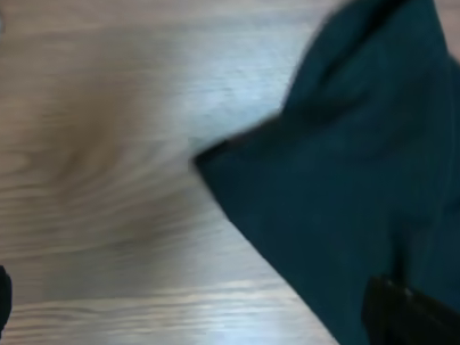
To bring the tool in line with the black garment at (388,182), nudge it right.
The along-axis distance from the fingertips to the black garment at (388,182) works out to 18.9 cm.
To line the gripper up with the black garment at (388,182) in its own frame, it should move 16.3 cm to the right and 8.1 cm down.
